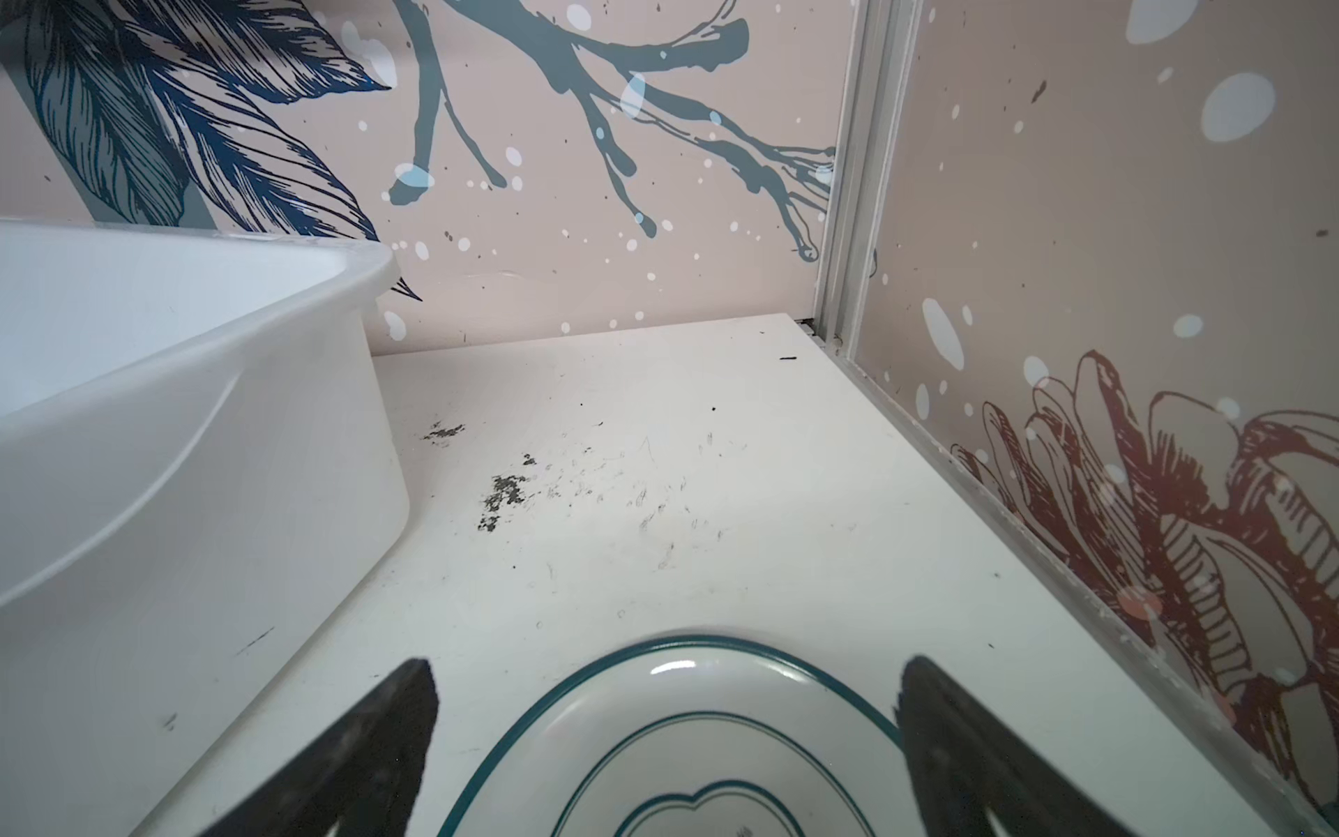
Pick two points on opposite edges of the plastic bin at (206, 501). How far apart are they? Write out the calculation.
True size: about 22.8 cm
Opposite edges: (203, 233), (203, 751)
Size in pixels = 751 - 233 = 518 px
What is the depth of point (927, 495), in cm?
29.2
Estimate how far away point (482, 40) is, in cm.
37.1
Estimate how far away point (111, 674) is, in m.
0.14
